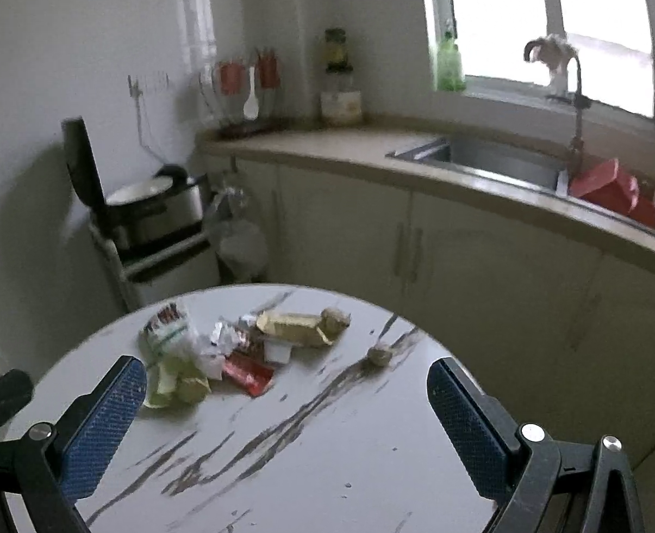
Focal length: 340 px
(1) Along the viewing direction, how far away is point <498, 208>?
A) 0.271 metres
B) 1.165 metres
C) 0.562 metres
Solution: C) 0.562 metres
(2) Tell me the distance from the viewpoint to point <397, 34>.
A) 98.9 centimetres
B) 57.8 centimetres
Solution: A) 98.9 centimetres
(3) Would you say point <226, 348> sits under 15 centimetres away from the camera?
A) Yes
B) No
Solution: B) No
